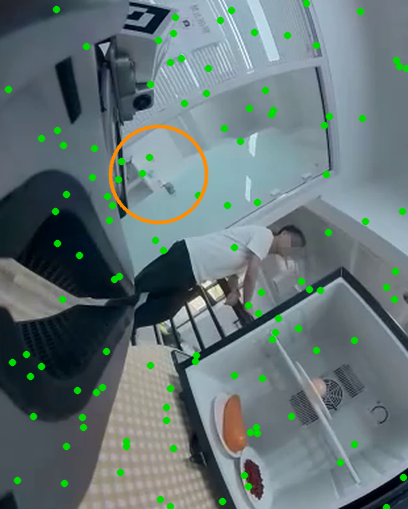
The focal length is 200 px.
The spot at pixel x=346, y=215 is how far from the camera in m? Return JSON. {"result_m": 1.48}
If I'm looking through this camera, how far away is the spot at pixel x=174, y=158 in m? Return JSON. {"result_m": 1.45}
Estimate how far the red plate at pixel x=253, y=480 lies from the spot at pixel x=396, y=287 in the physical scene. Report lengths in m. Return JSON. {"result_m": 3.19}
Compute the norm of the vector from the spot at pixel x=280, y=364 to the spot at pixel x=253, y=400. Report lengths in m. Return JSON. {"result_m": 0.14}
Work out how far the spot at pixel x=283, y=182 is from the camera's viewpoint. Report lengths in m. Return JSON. {"result_m": 1.71}
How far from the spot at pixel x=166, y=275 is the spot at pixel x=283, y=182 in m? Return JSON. {"result_m": 1.30}
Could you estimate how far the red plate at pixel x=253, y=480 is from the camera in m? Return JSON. {"result_m": 0.24}
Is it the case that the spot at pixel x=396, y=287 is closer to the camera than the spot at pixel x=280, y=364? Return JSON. {"result": false}
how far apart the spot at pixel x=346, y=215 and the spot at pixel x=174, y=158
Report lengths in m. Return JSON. {"result_m": 1.45}
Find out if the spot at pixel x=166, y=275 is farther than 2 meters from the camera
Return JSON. {"result": false}
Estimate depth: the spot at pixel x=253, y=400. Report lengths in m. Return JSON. {"result_m": 0.46}
